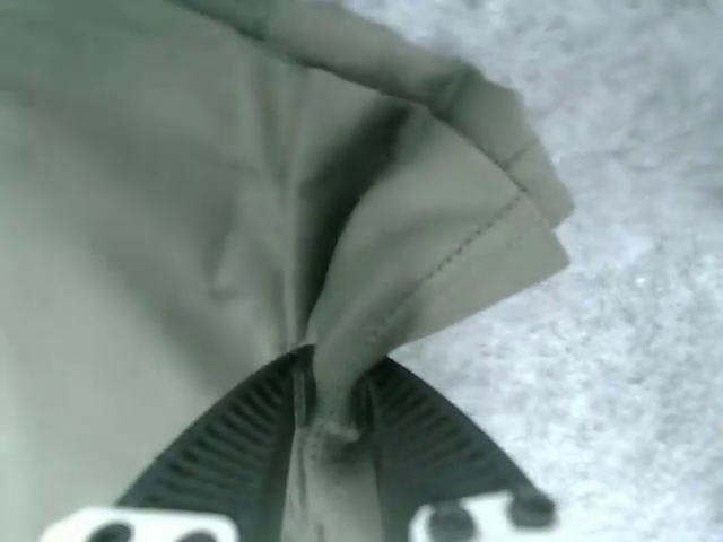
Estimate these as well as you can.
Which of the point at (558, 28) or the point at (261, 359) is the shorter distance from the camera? the point at (558, 28)
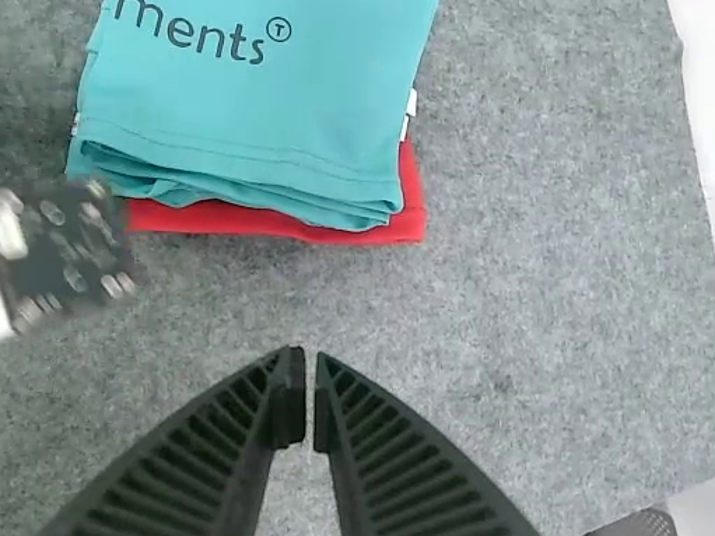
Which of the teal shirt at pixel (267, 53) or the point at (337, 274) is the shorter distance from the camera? the teal shirt at pixel (267, 53)
